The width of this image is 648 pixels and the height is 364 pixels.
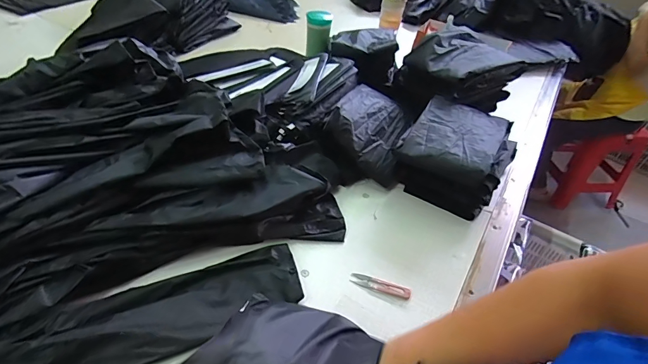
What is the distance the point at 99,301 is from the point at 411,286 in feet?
1.64

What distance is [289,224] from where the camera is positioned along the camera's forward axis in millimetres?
705

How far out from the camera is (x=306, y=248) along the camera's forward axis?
693mm

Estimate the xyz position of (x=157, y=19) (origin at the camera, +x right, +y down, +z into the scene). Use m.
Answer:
(-0.493, -0.482, 1.112)

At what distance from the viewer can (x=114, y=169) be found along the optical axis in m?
0.63

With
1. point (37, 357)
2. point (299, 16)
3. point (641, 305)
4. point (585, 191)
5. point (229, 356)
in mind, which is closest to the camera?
point (641, 305)

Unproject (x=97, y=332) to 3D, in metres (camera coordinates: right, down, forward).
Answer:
(-0.307, 0.204, 0.511)

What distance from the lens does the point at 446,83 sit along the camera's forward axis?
1.00 metres

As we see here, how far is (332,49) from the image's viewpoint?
1049 mm

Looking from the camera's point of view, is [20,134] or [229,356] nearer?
[229,356]

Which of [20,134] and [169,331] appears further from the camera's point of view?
[20,134]

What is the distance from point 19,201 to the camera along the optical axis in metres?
0.55

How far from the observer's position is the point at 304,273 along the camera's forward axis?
0.65 metres

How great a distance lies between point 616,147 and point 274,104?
2.21m

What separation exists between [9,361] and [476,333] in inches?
22.49

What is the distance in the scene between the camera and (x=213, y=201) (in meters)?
0.66

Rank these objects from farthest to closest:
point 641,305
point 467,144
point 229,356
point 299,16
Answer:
point 299,16, point 467,144, point 229,356, point 641,305

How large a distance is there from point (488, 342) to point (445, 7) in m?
1.82

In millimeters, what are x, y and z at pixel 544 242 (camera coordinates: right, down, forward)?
(872, 241, 1487)

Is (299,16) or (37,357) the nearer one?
(37,357)

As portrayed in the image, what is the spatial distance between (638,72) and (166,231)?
229.4cm

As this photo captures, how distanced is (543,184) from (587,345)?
94.67 inches

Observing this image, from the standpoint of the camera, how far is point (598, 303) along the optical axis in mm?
333
